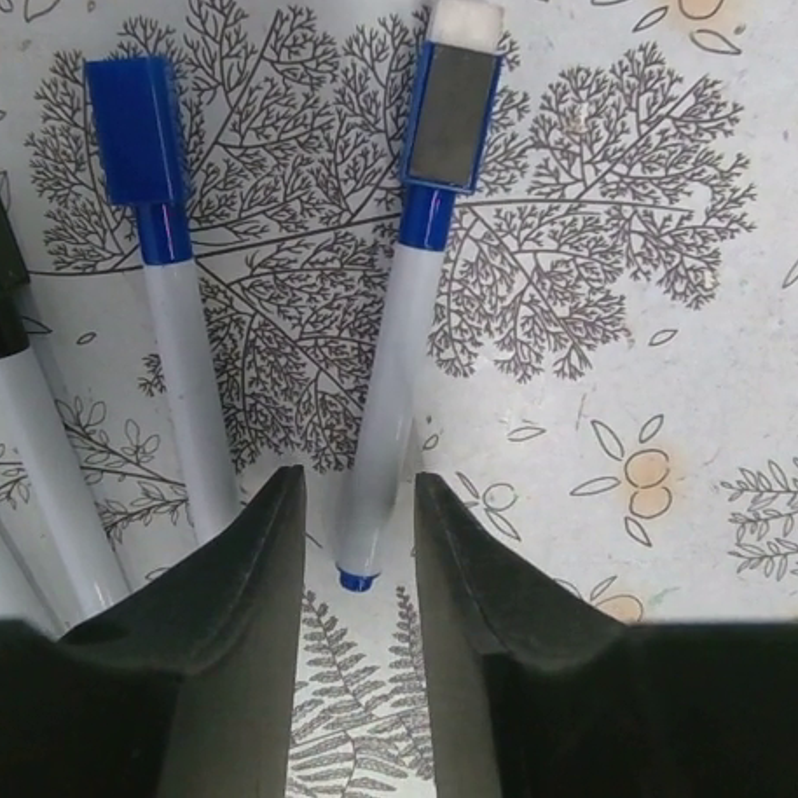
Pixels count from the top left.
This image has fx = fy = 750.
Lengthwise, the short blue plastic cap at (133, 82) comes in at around 2.2 cm.
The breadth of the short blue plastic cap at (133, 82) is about 1.3 cm.
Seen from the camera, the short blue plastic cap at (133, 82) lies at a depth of 11.8 cm.
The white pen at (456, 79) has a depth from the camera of 12.2 cm.
